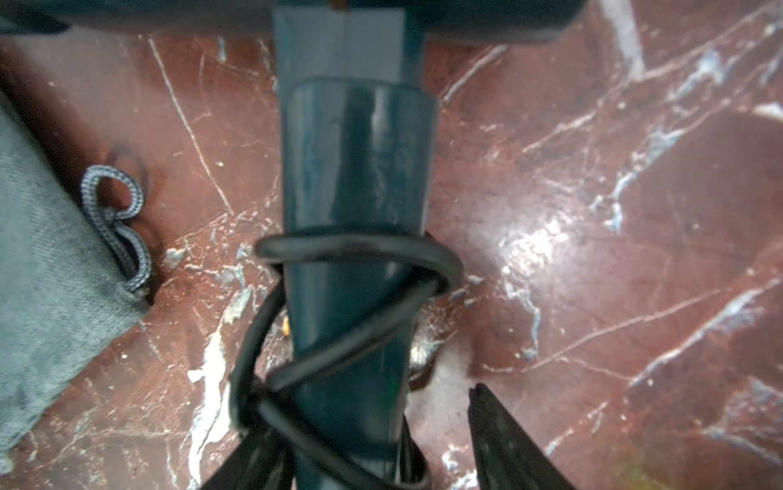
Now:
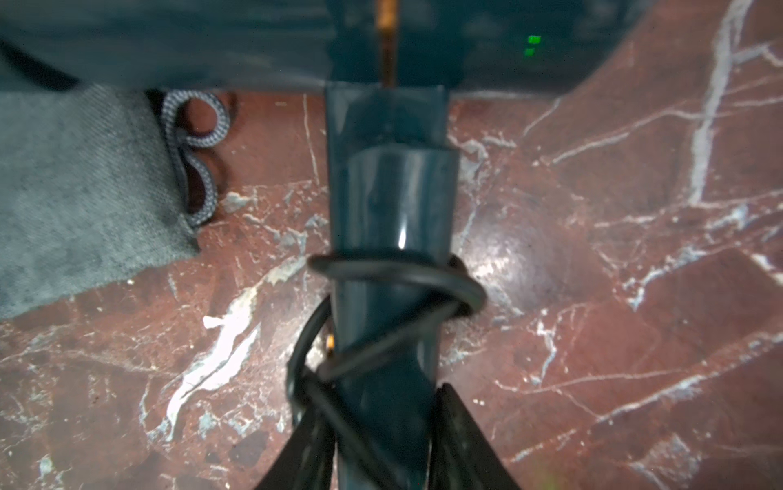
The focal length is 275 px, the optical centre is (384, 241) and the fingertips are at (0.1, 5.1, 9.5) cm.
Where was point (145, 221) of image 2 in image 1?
[87, 298]
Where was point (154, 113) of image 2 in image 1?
[75, 202]
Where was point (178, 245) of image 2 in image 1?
[121, 311]
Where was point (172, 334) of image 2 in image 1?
[170, 395]
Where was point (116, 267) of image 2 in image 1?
[81, 346]
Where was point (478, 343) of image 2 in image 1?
[446, 327]
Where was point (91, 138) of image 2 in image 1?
[27, 241]
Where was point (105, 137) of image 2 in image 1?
[36, 237]
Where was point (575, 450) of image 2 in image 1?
[617, 428]
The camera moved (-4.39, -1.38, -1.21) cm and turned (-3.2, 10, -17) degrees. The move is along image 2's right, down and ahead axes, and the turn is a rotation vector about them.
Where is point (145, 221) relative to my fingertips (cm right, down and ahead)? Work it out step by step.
In image 1: (87, 298)
Lens distortion: small
With the camera's turn undone = (87, 298) rotated by (3.2, -10, 17) degrees = (-45, 175)
Parallax in x = -45 − 145 = -190 px
Pixels from centre = -45 − 384 = -429 px
Depth = (focal length × move right − pixels from centre × move ahead) / parallax = (275 × (-4.39) − (-429) × (-1.21)) / (-190) = (-1207.25 − 519.09) / (-190) = -1726.34 / (-190) = 9.1 cm
Right of the camera = (x − centre x) × depth / focal length = (145 − 384) × 9.1 / 275 = -7.9 cm
Down from the camera = (y − centre y) × depth / focal length = (221 − 241) × 9.1 / 275 = -0.7 cm
Offset = (right, down, depth) − fingertips = (-7.9, -0.7, 9.1) − (0.1, 5.1, 9.5) = (-8.0, -5.8, -0.4) cm
Between the fingers? no
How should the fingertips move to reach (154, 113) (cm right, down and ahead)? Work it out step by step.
In image 1: (75, 202)
Lens distortion: small
With the camera's turn undone = (75, 202) rotated by (3.2, -10, 17) degrees = (-33, 51)
Parallax in x = -33 − 154 = -187 px
Pixels from centre = -33 − 384 = -417 px
Depth = (focal length × move right − pixels from centre × move ahead) / parallax = (275 × (-4.39) − (-417) × (-1.21)) / (-187) = (-1207.25 − 504.57) / (-187) = -1711.82 / (-187) = 9.2 cm
Right of the camera ≈ -7.7 cm
Down from the camera ≈ -4.0 cm
Offset = (right, down, depth) − fingertips = (-7.7, -4.0, 9.2) − (0.1, 5.1, 9.5) = (-7.8, -9.1, -0.3) cm
Between the fingers? no
